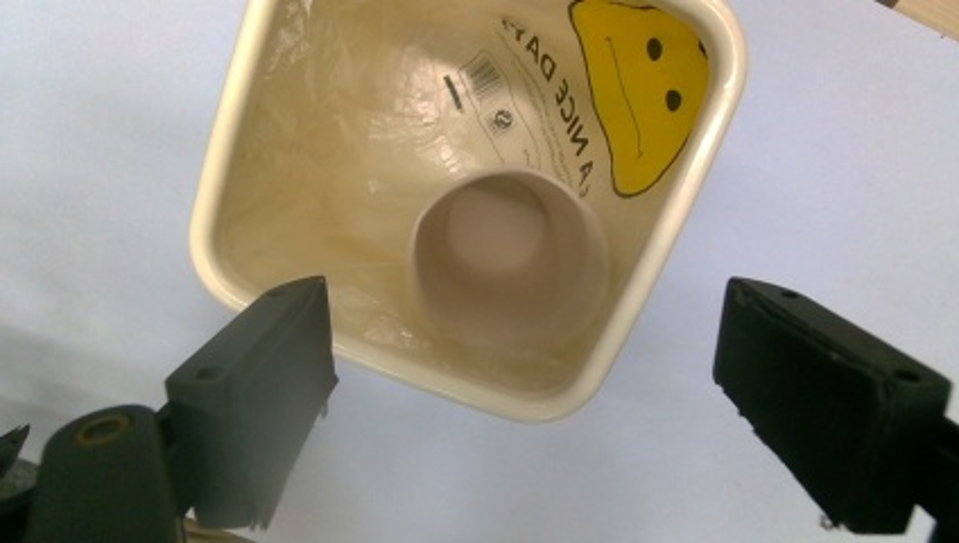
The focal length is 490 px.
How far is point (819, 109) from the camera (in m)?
0.30
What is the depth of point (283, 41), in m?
0.17
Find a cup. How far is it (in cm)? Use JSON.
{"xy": [507, 245], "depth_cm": 28.6}
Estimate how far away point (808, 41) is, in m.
0.29
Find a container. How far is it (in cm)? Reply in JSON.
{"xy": [390, 96], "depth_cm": 28.9}
